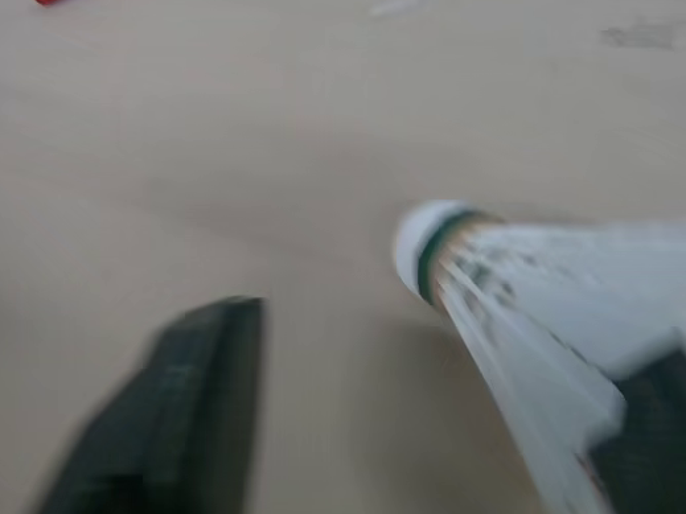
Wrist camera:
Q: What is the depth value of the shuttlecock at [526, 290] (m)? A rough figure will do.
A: From the lens, the shuttlecock at [526, 290] is about 0.10 m away.
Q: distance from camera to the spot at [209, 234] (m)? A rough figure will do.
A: The spot at [209, 234] is at a depth of 0.15 m.
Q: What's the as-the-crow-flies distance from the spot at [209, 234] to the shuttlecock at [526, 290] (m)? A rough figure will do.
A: The real-world distance between the spot at [209, 234] and the shuttlecock at [526, 290] is approximately 0.09 m.
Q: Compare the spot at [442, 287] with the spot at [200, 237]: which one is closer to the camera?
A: From the camera's viewpoint, the closer of the spot at [442, 287] and the spot at [200, 237] is the spot at [442, 287].
